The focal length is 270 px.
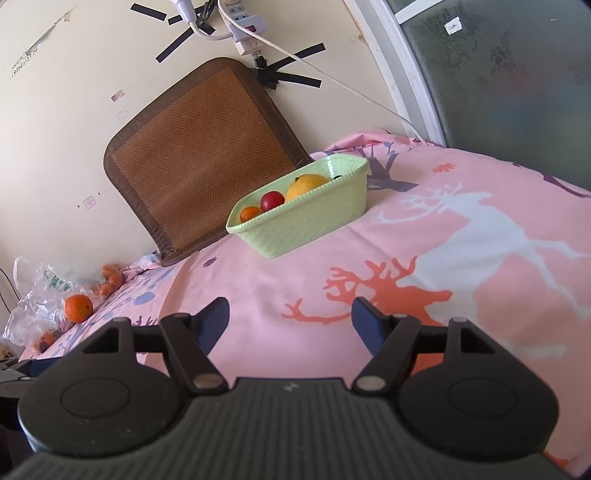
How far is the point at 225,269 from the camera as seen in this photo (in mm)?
339

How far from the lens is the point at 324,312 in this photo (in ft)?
0.63

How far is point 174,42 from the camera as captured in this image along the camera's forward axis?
0.45 m

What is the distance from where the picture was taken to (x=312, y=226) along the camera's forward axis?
28.7 centimetres

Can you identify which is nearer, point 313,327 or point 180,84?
point 313,327

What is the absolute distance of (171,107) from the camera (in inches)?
19.08

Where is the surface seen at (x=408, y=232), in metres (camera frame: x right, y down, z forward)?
(0.105, -0.004, 0.225)

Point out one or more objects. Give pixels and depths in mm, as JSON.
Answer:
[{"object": "white power strip", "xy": [243, 18], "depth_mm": 397}]

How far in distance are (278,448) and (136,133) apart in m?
0.61

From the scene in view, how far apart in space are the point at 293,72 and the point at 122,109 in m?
0.38

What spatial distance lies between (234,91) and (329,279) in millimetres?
443

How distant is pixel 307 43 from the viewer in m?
0.49

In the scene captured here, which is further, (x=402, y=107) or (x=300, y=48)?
(x=402, y=107)

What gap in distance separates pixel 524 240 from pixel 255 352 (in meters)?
0.21

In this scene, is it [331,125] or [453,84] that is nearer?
[453,84]

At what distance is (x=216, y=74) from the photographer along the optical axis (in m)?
0.47

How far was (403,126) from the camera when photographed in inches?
22.37

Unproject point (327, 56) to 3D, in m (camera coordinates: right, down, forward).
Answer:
(0.084, -0.392, 0.503)
